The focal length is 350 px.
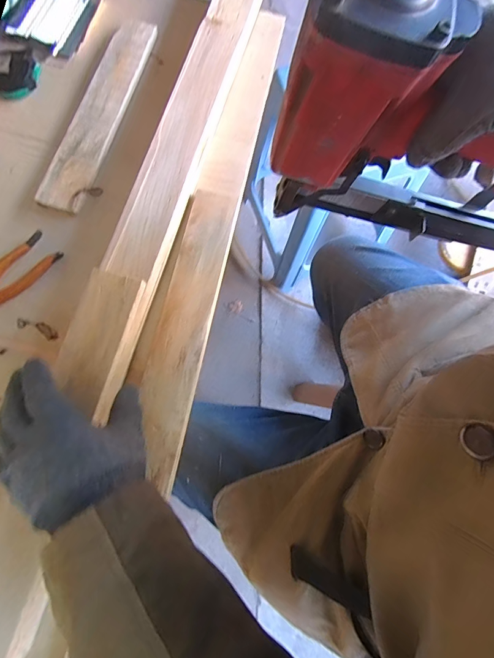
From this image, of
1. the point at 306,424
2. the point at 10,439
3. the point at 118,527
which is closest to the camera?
the point at 118,527

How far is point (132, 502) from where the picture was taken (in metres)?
0.268

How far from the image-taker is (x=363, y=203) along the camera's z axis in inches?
14.93

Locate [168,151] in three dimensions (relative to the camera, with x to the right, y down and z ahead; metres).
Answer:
(-0.105, -0.237, 0.473)

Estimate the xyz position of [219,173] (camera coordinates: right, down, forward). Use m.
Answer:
(-0.040, -0.225, 0.512)

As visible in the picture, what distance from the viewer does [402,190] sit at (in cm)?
37.5

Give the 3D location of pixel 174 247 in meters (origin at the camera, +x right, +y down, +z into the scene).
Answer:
(-0.096, -0.108, 0.471)

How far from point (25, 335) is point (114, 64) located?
425 mm

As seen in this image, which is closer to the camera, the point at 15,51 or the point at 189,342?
the point at 189,342

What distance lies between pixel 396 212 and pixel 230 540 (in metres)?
0.446

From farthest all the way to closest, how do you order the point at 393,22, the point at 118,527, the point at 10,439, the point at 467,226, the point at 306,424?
the point at 306,424 > the point at 467,226 > the point at 10,439 > the point at 118,527 > the point at 393,22

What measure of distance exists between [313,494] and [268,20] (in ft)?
2.438

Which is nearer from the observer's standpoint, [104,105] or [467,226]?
[467,226]

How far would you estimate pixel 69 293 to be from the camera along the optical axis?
18.47 inches

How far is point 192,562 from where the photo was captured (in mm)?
281

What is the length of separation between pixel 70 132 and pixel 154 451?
0.456 meters

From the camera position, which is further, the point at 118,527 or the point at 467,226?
the point at 467,226

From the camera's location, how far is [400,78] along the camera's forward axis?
20.8 centimetres

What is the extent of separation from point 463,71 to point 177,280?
1.128 ft

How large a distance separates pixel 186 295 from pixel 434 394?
0.310 meters

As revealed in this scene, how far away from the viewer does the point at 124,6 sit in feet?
1.857

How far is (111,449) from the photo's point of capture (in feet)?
0.941

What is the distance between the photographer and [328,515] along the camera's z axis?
380 millimetres
